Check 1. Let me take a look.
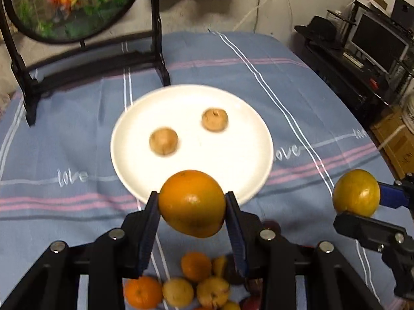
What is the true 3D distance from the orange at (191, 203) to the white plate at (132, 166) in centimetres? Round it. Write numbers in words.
twenty-one centimetres
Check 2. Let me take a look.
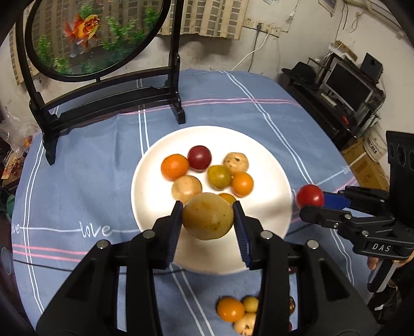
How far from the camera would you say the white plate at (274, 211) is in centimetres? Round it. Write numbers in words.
twenty-four centimetres
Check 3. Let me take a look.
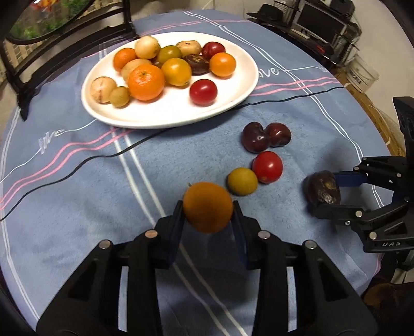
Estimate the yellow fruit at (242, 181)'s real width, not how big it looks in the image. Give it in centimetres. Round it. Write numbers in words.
three centimetres
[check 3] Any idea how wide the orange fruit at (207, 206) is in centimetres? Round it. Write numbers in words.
three centimetres
